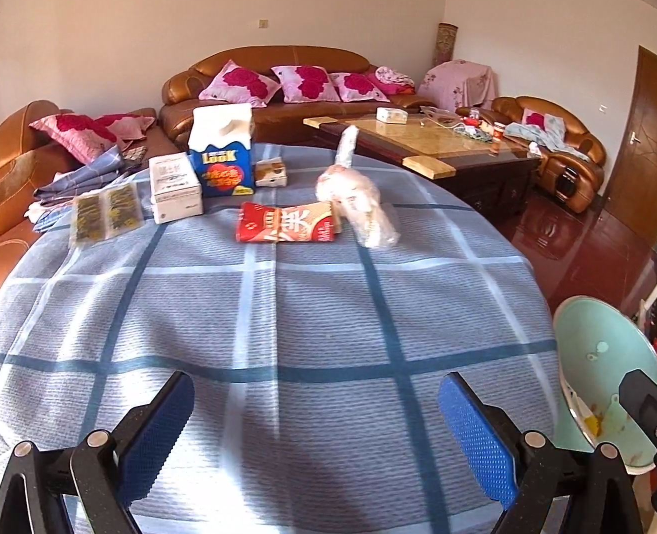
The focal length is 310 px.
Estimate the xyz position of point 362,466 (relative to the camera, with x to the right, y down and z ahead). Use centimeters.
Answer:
(1.9, 10.2, 13.5)

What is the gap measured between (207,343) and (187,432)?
0.069 meters

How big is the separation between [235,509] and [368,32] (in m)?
3.761

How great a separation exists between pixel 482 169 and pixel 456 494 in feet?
4.212

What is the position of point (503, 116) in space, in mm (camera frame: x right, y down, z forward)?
(1855, -1622, 2612)

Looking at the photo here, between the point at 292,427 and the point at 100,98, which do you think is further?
the point at 100,98

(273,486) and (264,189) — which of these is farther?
(264,189)

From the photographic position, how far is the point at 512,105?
257.3 centimetres

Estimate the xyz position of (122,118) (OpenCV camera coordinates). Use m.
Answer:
(-1.220, -0.927, 1.396)

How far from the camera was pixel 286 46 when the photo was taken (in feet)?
7.201

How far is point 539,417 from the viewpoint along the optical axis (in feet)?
0.489

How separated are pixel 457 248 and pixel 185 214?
28.8 cm

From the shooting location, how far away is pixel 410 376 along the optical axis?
182mm

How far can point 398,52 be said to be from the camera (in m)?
2.982

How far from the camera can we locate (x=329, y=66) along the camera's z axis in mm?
2322

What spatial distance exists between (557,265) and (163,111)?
9.086ft

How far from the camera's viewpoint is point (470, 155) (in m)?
1.170

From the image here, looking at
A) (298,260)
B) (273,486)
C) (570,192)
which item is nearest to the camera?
(273,486)

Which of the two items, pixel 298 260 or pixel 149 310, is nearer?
pixel 149 310

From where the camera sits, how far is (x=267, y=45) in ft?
7.332

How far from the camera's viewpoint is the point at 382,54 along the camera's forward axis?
9.485 ft

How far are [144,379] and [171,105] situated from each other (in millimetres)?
2371

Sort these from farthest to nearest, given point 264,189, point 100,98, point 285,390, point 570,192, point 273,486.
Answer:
point 570,192
point 100,98
point 264,189
point 285,390
point 273,486
